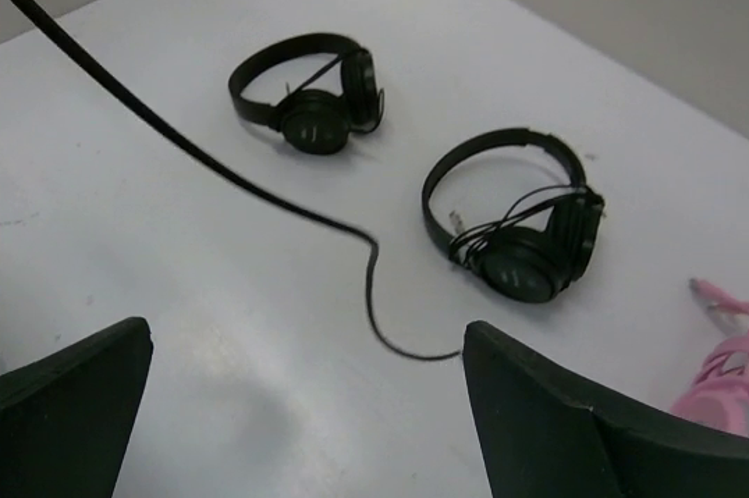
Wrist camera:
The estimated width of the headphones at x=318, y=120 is 14 cm.
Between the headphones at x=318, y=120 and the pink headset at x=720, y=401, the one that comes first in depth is the pink headset.
